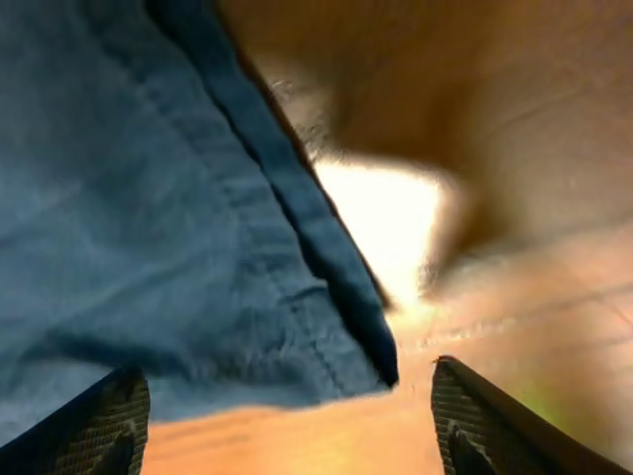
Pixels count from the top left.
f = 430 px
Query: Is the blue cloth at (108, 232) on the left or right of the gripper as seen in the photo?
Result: That's left.
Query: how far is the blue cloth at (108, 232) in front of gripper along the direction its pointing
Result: The blue cloth at (108, 232): 2.6 cm.
